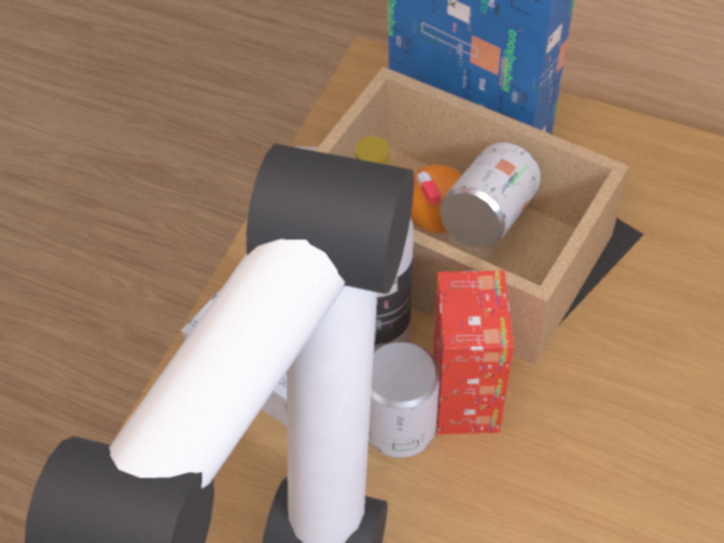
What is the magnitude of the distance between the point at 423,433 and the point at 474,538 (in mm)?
111

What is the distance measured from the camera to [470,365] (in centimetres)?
109.4

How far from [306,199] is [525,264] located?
2.104 feet

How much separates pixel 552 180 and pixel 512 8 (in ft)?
0.686

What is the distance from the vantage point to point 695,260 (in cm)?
132.5

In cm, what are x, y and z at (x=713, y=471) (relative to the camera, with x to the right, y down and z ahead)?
(34.8, 19.8, 117.5)

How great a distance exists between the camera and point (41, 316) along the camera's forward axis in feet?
7.279

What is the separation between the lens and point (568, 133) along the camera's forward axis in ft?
4.724

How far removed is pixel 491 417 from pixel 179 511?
550mm

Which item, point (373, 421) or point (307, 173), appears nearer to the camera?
point (307, 173)

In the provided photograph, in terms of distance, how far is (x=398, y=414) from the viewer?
1.111 m

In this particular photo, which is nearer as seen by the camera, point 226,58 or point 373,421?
point 373,421

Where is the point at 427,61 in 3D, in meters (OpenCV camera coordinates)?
(0.074, -0.238, 1.339)

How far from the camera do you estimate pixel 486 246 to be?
4.076 ft

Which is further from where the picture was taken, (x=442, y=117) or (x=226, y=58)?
(x=226, y=58)

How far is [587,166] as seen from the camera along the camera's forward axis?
1.263m

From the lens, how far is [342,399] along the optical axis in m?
0.833
